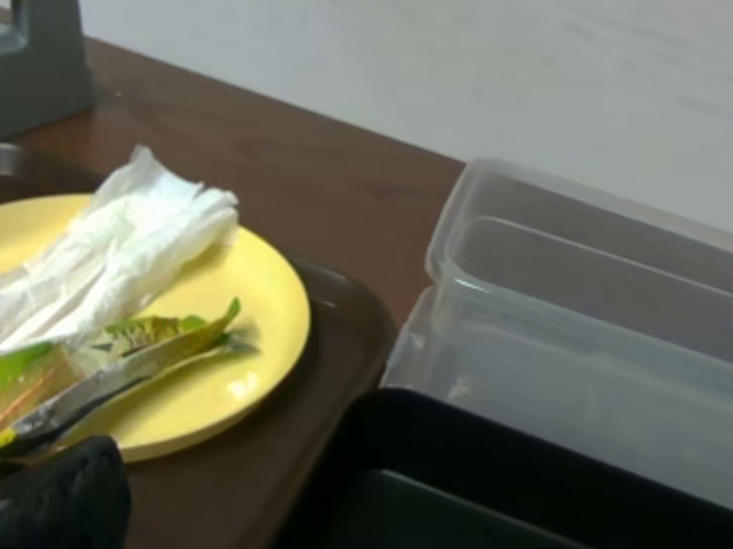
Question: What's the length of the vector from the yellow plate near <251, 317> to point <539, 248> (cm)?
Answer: 16.0

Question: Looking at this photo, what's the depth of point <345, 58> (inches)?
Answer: 23.8

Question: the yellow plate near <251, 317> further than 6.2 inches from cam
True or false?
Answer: true

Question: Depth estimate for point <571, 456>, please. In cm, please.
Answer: 28.5

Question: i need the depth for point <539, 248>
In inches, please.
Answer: 14.9

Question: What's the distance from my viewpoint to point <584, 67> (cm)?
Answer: 54.3

